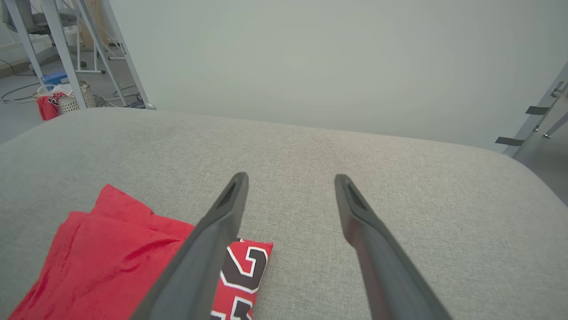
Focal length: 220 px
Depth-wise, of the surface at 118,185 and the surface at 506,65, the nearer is the surface at 118,185.
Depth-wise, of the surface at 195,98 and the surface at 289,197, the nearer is the surface at 289,197.
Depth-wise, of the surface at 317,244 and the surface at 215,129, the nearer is the surface at 317,244.
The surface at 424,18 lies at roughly 45 centimeters from the camera.
